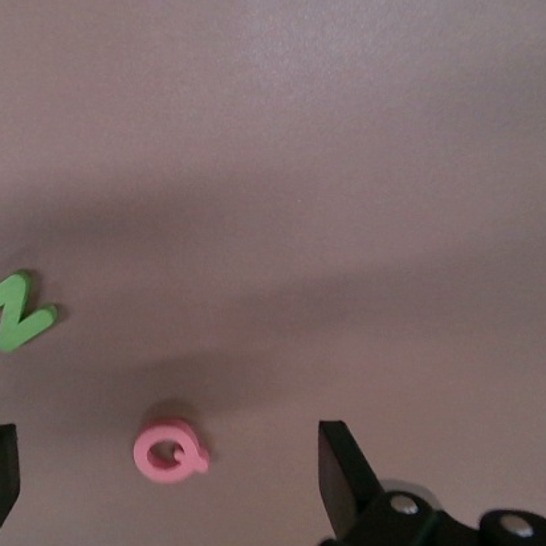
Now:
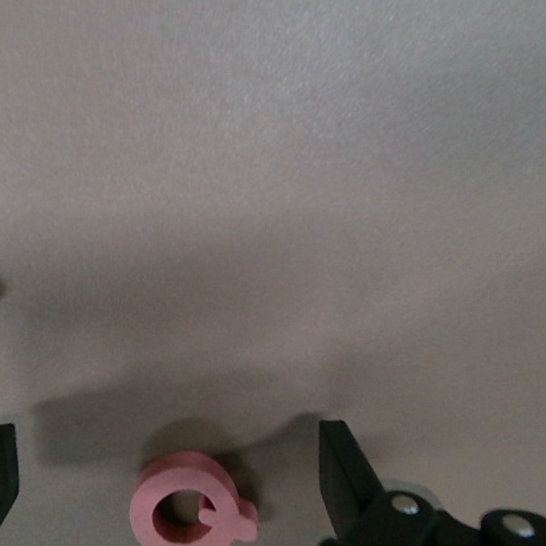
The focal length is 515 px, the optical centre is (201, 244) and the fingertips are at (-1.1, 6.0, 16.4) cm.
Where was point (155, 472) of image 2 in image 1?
[150, 427]
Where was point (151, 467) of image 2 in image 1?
[148, 423]
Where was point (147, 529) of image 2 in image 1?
[143, 461]
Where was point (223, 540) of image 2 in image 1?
[187, 470]
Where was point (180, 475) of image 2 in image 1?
[164, 429]
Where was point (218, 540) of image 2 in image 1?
[184, 470]
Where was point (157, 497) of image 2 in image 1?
[149, 443]
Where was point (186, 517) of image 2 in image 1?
[166, 455]
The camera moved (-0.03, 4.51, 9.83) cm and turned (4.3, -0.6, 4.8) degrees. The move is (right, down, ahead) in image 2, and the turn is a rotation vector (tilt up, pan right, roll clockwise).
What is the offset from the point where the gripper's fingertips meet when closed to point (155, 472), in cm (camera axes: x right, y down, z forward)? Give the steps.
In image 1: (150, 427)
Lens distortion: small, but the shift is too small to rely on once the turn is undone
Estimated depth ~ 14.6 cm
Right of the camera = (x - centre x) * depth / focal length = (155 - 201) * 14.6 / 515 = -1.3 cm
Down from the camera = (y - centre y) * depth / focal length = (472 - 244) * 14.6 / 515 = 6.5 cm
Offset = (right, down, depth) - fingertips = (-1.3, 6.5, 14.6) - (-1.1, 6.0, 16.4) = (-0.2, 0.5, -1.8) cm
Between the fingers? yes
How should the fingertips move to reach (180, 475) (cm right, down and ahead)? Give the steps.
In image 1: (164, 429)
Lens distortion: small
With the camera's turn undone = (164, 429) rotated by (-4.3, 0.6, -4.8) degrees = (186, 476)
Disparity in x = 186 - 180 = 6 px, too small to triangulate
Estimated depth ~ 14.5 cm
Right of the camera = (x - centre x) * depth / focal length = (180 - 201) * 14.5 / 515 = -0.6 cm
Down from the camera = (y - centre y) * depth / focal length = (475 - 244) * 14.5 / 515 = 6.5 cm
Offset = (right, down, depth) - fingertips = (-0.6, 6.5, 14.5) - (-1.1, 6.0, 16.4) = (0.5, 0.5, -1.9) cm
Between the fingers? yes
